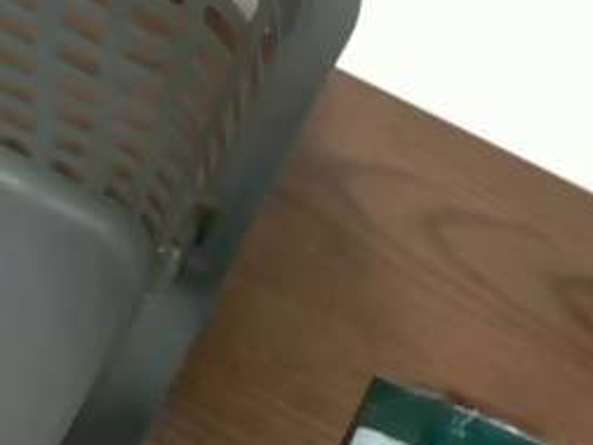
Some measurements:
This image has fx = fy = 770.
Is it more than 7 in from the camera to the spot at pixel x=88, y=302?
yes

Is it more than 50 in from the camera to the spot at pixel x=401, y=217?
no

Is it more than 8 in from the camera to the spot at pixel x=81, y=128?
yes

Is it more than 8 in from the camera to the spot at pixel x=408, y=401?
yes

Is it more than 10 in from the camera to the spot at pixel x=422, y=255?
yes

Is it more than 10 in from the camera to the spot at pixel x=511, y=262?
yes

